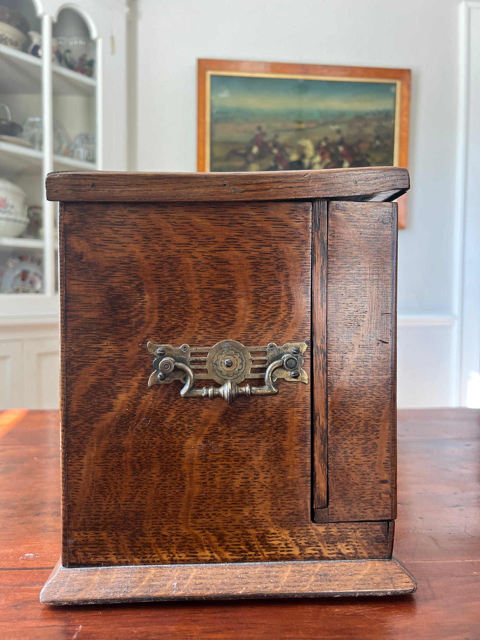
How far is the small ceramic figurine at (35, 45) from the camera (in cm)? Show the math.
Edges: (34, 31), (34, 56)
Real size: about 10.7 cm
Size in the image = 56 - 31 = 25 px
Focal length: about 480 px
Distance from the camera = focal length * real size / size in the image = 480 * 10.7 / 25 = 205.4 cm
